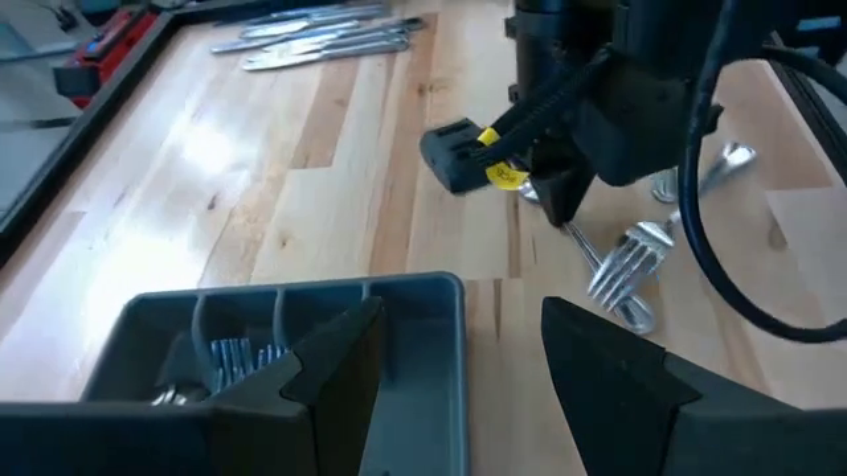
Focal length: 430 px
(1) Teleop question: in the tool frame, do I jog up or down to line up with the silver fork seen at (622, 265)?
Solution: In the tool frame, the vertical direction toward the silver fork seen at (622, 265) is down.
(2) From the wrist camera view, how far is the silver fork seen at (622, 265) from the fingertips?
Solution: Straight-line range from the fingertips to the silver fork seen at (622, 265): 0.224 m.
